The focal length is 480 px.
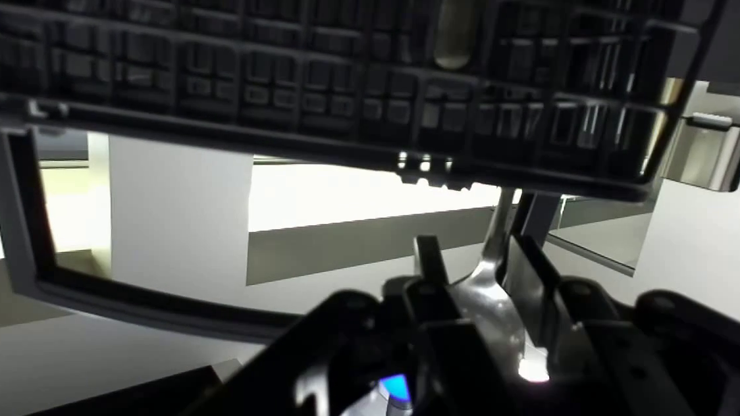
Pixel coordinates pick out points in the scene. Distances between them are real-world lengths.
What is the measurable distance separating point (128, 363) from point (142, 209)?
67.5 cm

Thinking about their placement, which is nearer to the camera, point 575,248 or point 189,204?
point 189,204

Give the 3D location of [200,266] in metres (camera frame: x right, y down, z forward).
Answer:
(-0.779, 0.269, 2.248)

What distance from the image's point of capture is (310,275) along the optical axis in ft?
8.673

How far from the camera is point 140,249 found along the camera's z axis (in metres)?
2.085

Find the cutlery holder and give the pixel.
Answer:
[255, 140]

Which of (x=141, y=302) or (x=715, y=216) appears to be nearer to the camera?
(x=141, y=302)

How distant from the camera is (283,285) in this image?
8.334 ft

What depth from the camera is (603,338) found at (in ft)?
0.318

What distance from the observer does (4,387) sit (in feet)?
6.144

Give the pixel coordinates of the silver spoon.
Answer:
[489, 305]

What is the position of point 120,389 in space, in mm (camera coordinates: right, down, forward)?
(-1081, 790, 2126)

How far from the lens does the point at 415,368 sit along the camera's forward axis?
11.2 cm

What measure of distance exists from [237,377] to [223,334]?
13.2 centimetres

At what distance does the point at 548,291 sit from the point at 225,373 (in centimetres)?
241.4

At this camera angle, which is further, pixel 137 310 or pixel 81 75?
pixel 137 310

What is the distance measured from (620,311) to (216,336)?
167 mm

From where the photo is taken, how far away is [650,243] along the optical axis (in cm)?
329.3

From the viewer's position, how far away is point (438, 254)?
0.496 feet
